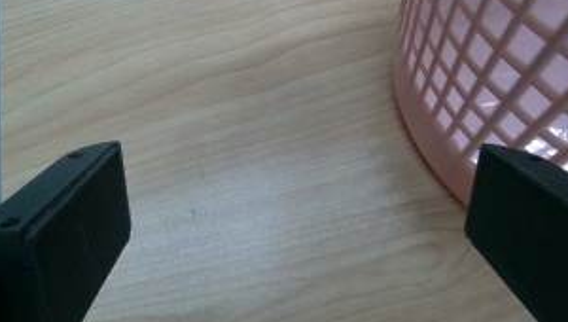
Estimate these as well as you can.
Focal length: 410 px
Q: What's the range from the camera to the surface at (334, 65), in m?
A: 0.206 m or so.
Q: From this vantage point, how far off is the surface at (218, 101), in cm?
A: I'd estimate 19.6 cm.
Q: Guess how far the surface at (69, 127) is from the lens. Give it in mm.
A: It's 189 mm away.
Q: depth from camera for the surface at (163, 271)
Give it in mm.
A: 160 mm.
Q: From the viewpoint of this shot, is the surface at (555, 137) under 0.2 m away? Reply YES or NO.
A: YES.
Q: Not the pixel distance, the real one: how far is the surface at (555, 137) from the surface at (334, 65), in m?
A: ~0.107 m
